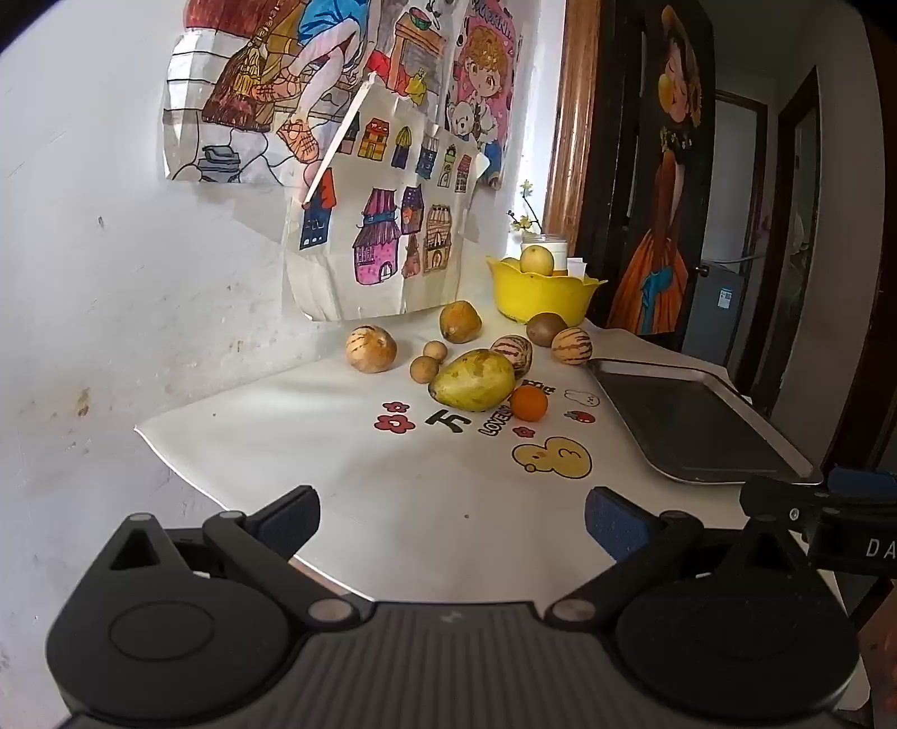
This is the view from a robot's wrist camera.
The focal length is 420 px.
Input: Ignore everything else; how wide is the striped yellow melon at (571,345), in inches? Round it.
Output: 2
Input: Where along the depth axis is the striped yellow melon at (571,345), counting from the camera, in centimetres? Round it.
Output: 51
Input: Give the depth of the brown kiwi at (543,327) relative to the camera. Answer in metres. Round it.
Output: 0.58
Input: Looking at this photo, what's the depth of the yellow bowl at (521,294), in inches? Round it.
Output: 26
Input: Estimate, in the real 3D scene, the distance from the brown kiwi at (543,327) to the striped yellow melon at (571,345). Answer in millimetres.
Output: 78
